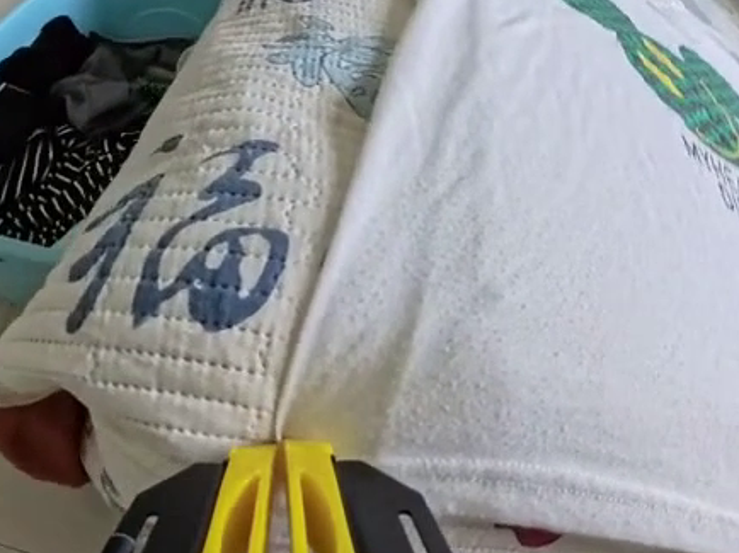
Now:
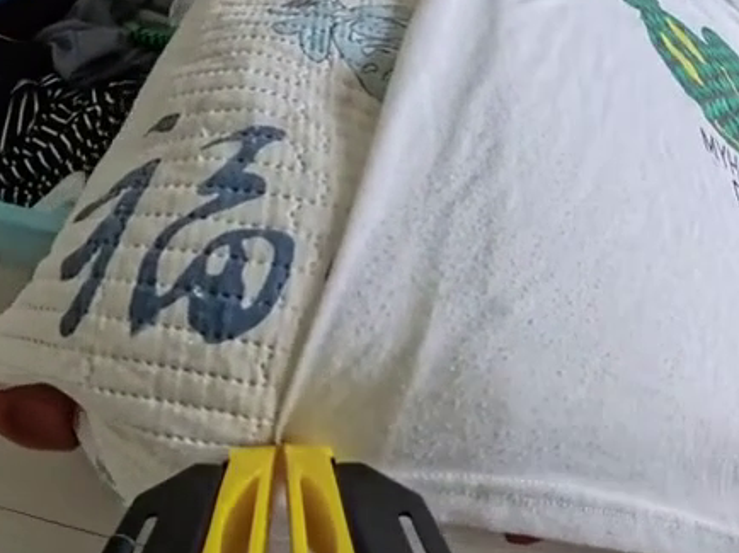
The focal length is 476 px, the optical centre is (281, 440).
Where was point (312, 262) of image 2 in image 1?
[306, 256]
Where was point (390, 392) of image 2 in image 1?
[387, 376]
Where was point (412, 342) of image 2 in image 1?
[407, 327]
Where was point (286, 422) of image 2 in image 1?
[285, 414]
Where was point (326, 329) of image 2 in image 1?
[321, 317]
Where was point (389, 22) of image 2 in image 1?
[374, 51]
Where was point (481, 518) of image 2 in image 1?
[489, 508]
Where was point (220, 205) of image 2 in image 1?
[219, 207]
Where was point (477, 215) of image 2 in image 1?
[464, 211]
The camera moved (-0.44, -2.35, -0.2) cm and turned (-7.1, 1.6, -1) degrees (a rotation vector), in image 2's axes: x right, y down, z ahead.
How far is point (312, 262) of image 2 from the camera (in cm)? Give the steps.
Same point in image 1: (306, 256)
Lens distortion: too large to triangulate
Estimated depth ~ 14.6 cm
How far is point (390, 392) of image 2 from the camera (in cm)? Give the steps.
Same point in image 1: (387, 376)
Lens distortion: small
Corrected for the turn = (387, 376) rotated by (7.1, -1.6, 1) degrees = (377, 317)
Shift in y = 317 - 392 = -75 px
Pixels from centre = 317 - 440 = -123 px
Depth = (focal length * move down - pixels from centre * move ahead) / shift = (476 * (-2.35) - (-123) * (-0.2)) / (-75) = (-1118.6 - 24.6) / (-75) = -1143.2 / (-75) = 15.2 cm
